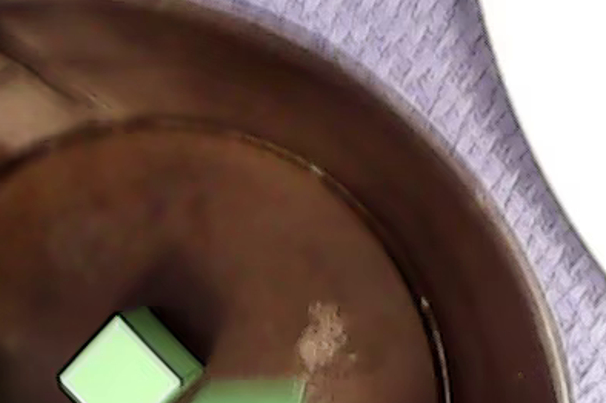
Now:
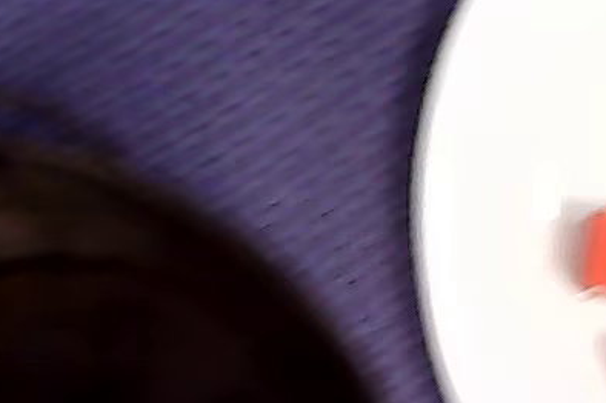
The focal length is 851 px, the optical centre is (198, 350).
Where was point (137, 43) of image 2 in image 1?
out of view
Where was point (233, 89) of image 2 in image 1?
out of view
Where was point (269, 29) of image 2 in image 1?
out of view
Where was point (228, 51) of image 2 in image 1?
out of view
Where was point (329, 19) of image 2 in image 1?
out of view
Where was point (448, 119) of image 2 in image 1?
out of view
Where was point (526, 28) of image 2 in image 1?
out of view
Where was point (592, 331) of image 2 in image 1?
out of view
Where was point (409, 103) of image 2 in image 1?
out of view
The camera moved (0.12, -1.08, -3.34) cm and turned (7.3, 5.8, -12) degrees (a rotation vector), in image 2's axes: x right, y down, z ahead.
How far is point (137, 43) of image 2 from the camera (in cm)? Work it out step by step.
In image 1: out of view, so can't triangulate
Estimated depth ≈ 23.7 cm
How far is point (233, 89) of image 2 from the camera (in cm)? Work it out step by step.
In image 1: out of view, so can't triangulate
Estimated depth ≈ 23.4 cm
